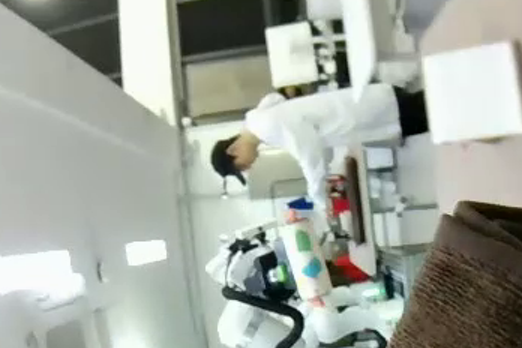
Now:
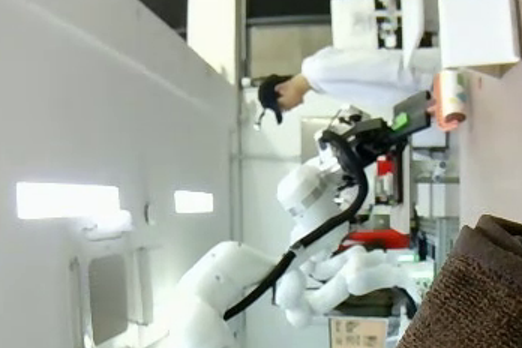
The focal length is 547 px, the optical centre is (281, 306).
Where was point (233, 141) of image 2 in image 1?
[179, 184]
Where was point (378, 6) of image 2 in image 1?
[314, 32]
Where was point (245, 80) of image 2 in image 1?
[185, 120]
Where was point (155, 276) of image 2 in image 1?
[114, 336]
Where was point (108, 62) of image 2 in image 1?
[45, 120]
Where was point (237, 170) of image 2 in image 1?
[186, 212]
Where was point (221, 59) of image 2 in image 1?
[160, 102]
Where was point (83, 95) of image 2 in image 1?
[22, 158]
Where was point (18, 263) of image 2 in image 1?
out of view
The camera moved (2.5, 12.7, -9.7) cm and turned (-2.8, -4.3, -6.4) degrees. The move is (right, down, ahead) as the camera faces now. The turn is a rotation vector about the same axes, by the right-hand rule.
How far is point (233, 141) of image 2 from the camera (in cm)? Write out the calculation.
In image 1: (179, 184)
Lens distortion: small
Corrected for the turn = (179, 184) rotated by (2.8, 4.3, 6.4) degrees = (236, 149)
Shift in y = 149 - 141 = 8 px, too small to triangulate
Estimated depth ≈ 593.3 cm
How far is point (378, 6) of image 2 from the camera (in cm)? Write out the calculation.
In image 1: (314, 32)
Lens distortion: too large to triangulate
Estimated depth ≈ 457.7 cm
